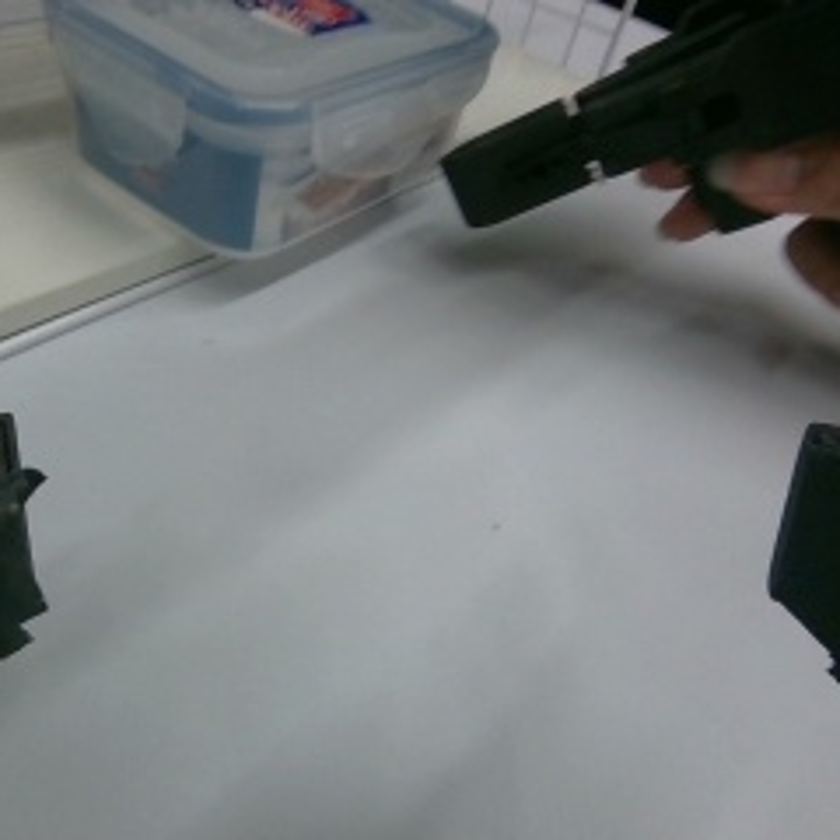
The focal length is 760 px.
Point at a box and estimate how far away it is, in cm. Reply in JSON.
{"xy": [271, 110], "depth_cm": 18.5}
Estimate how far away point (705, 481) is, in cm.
21.3
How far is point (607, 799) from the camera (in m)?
0.14
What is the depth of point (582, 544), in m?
0.19
